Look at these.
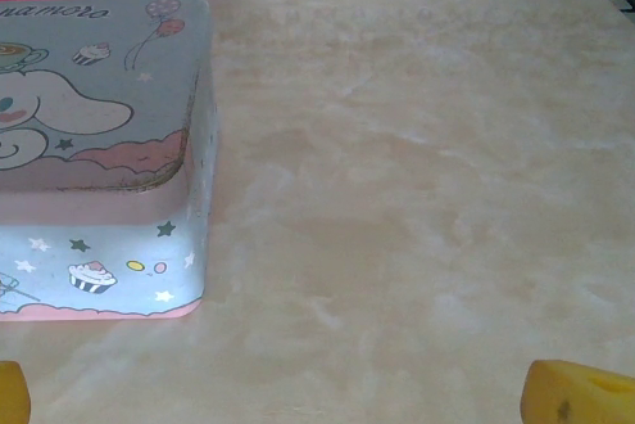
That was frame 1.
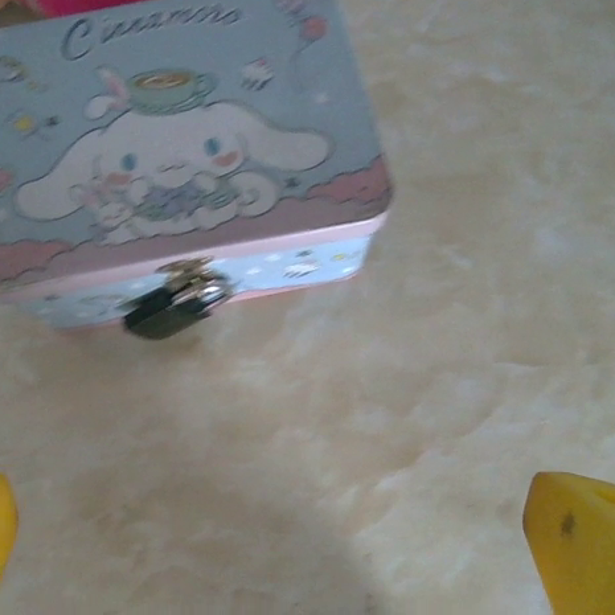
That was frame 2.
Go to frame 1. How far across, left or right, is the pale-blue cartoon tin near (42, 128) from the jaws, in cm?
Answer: 7.7 centimetres left
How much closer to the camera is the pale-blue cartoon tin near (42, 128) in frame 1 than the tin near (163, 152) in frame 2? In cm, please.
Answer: 4.6 centimetres
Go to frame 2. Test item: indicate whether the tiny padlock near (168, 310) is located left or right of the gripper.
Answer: left
